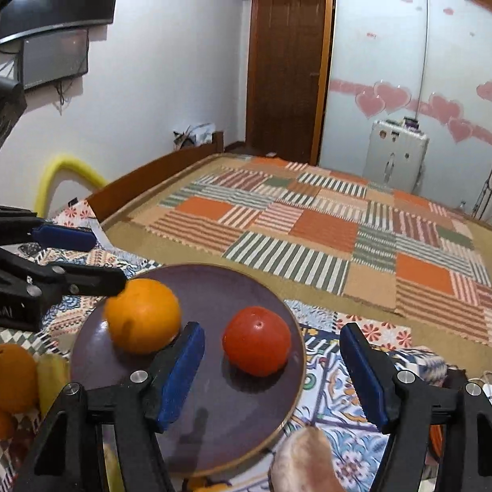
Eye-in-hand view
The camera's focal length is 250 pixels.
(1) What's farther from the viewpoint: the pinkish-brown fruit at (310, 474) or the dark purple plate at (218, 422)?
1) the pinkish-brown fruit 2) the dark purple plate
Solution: 2)
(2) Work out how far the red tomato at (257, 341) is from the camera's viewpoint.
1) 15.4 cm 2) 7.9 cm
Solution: 1)
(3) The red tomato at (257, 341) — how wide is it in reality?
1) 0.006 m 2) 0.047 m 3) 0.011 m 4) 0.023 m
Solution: 2)
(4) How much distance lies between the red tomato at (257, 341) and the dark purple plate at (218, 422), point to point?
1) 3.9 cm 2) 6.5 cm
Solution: 2)
